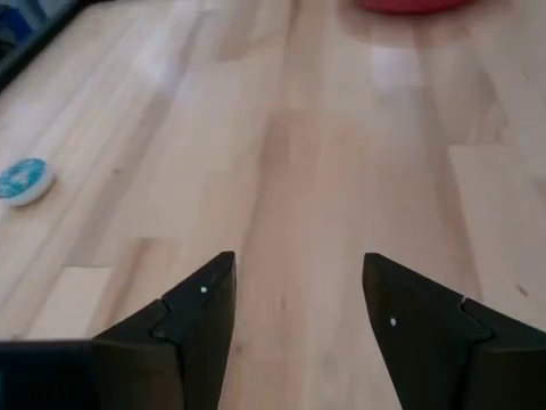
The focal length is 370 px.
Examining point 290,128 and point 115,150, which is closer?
point 290,128

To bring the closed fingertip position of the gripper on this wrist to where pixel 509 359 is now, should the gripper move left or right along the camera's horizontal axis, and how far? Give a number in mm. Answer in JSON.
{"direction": "right", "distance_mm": 25}

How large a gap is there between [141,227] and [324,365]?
0.537 feet

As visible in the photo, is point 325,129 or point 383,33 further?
point 383,33

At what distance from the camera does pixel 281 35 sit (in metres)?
0.42

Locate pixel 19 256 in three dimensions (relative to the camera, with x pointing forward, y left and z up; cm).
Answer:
(27.5, 19.3, -3.9)

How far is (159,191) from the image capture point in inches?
11.47

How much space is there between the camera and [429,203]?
23.5cm

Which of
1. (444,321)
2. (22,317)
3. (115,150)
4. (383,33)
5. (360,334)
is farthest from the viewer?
(383,33)

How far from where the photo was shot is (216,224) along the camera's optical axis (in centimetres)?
25.8

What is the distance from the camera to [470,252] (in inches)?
8.21

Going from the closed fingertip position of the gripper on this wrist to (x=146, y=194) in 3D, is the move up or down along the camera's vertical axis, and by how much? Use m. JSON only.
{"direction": "up", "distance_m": 0.029}

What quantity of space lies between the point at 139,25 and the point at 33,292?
17.03 inches

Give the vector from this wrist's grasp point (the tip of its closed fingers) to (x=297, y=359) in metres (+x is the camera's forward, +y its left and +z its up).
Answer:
(0.079, -0.004, -0.059)

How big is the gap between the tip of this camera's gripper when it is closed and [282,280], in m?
0.11

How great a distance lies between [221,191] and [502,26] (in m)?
0.31

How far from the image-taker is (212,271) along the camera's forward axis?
9.0 cm

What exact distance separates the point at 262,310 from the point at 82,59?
46.3 cm

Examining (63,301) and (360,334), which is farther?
(63,301)

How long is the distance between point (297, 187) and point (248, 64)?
0.639ft

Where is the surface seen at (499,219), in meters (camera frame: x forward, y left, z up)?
(0.219, -0.134, -0.008)

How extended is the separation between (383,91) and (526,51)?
0.13 m

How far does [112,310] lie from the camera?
22.9cm

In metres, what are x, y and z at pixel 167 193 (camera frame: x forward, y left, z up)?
(0.290, 0.083, 0.009)

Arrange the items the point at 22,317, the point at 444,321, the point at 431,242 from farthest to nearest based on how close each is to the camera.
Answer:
the point at 22,317, the point at 431,242, the point at 444,321

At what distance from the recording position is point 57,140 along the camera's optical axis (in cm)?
37.4

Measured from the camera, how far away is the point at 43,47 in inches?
21.86
